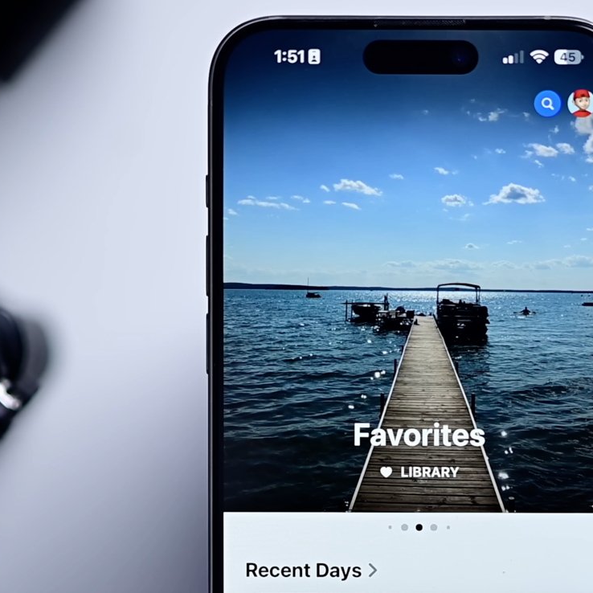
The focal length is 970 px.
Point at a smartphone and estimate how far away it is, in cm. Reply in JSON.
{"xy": [418, 308], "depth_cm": 18.7}
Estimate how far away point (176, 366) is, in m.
0.20
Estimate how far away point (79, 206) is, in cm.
20.7
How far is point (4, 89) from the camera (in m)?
0.21
